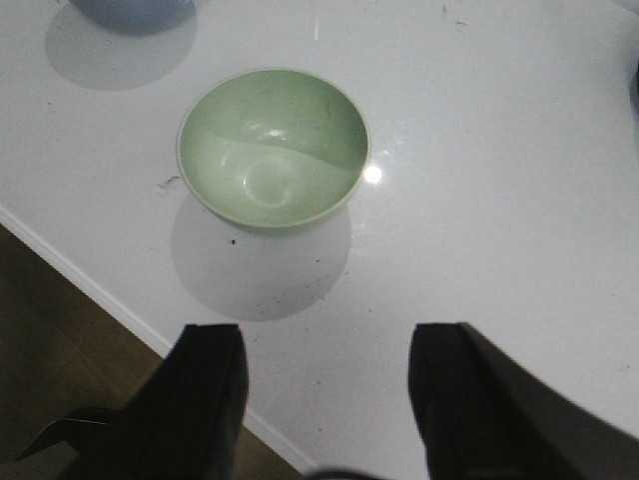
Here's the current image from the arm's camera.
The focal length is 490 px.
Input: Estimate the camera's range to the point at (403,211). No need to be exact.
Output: 385 millimetres
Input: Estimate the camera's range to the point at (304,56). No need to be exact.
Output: 451 millimetres
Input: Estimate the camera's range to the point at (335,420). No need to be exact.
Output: 319 millimetres
